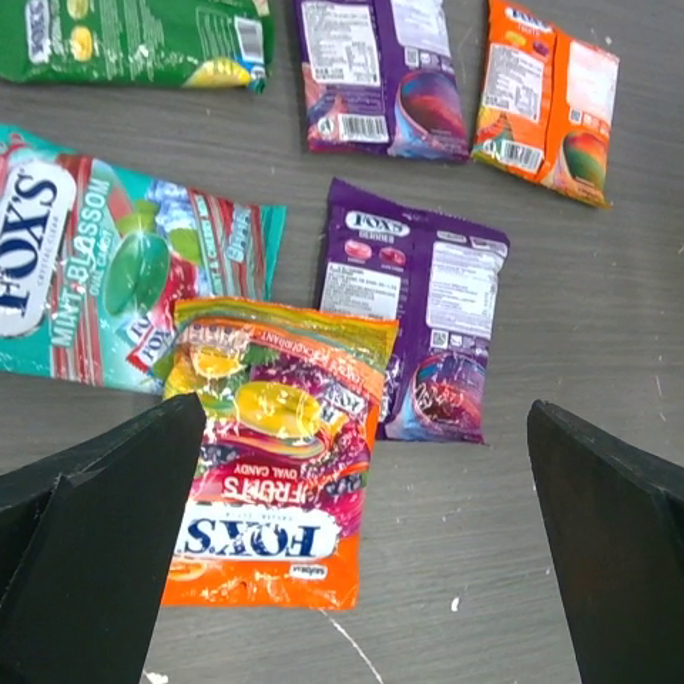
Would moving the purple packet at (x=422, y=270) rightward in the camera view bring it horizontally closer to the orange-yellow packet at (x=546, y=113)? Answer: yes
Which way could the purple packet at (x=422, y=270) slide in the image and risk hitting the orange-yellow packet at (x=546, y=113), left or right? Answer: right
